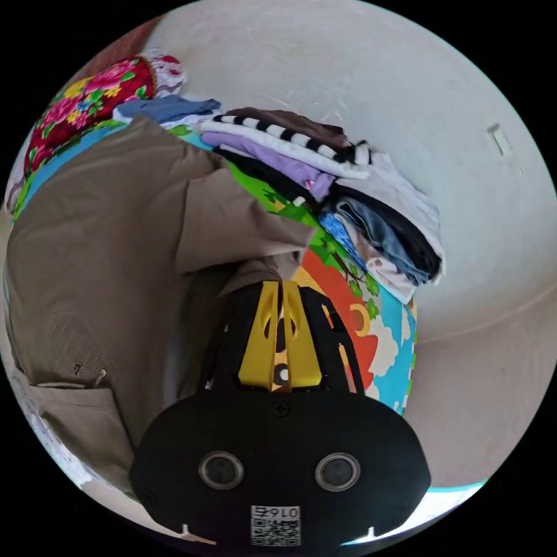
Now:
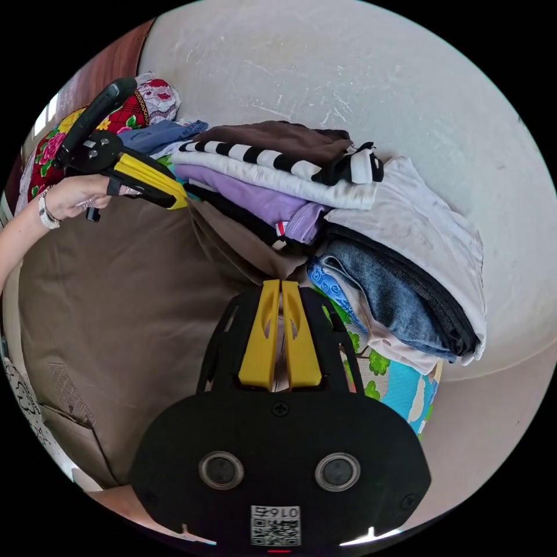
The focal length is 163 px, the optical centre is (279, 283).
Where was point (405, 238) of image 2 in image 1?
[387, 197]
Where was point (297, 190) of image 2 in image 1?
[319, 163]
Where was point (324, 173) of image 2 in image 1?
[340, 155]
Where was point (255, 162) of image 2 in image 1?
[289, 140]
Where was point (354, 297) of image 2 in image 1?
[354, 235]
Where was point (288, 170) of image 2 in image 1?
[315, 150]
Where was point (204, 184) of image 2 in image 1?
[240, 150]
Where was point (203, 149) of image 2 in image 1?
[241, 123]
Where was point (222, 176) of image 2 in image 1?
[259, 146]
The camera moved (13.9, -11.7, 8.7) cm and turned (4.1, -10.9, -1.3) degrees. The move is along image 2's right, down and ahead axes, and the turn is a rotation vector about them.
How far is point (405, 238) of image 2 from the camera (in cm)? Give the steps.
Match in image 1: (387, 197)
Lens distortion: too large to triangulate
Estimated depth ≈ 17.8 cm
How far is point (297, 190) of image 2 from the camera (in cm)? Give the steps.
Match in image 1: (319, 163)
Lens distortion: too large to triangulate
Estimated depth ≈ 24.0 cm
